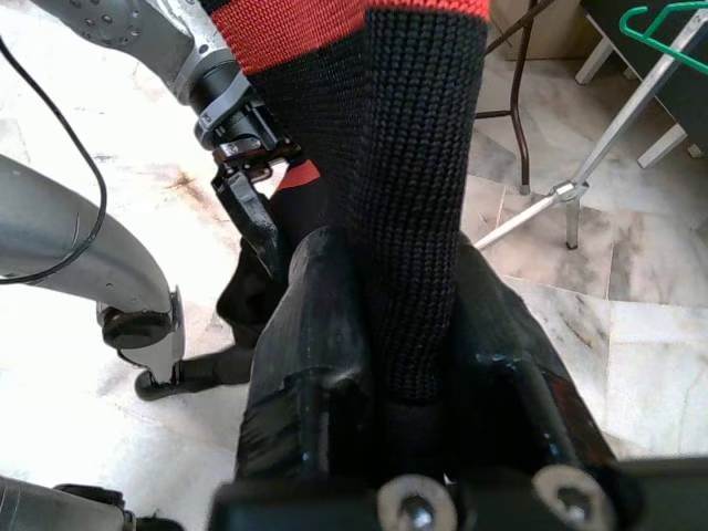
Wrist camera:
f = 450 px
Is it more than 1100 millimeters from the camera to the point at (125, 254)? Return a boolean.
false
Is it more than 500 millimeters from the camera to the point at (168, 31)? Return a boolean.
false
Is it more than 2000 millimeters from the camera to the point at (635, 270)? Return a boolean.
false
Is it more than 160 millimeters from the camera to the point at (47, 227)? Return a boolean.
true
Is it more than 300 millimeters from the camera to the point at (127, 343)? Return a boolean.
true
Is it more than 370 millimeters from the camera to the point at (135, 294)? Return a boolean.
true
